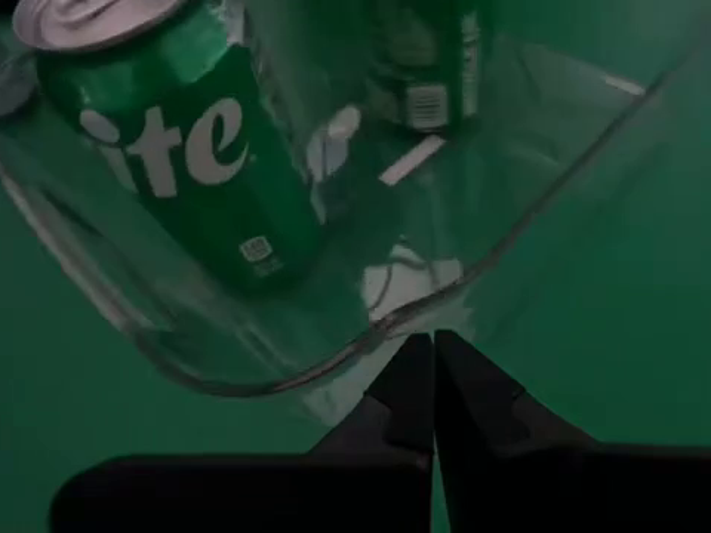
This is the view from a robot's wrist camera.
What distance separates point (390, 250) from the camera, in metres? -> 0.212 m
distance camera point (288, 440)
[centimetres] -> 18.4 cm
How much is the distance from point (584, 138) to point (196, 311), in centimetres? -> 19.8 cm
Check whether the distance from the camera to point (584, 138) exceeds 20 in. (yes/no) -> no
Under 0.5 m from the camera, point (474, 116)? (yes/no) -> yes
